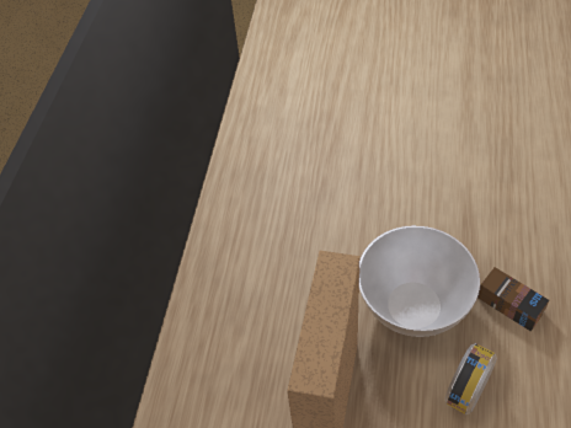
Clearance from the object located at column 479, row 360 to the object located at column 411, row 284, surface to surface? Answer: 3 centimetres
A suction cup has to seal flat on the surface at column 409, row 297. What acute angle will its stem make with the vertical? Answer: 0°
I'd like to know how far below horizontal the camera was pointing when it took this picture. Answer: 54°
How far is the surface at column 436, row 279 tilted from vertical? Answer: 41°
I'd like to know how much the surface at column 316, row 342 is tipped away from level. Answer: 0°
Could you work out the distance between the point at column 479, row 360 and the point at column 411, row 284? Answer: 19 centimetres
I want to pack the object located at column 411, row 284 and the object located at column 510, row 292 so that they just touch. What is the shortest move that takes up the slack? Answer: 2 centimetres
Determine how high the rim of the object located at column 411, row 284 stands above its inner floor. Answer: 8 centimetres
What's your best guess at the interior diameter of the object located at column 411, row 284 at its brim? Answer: 16 centimetres
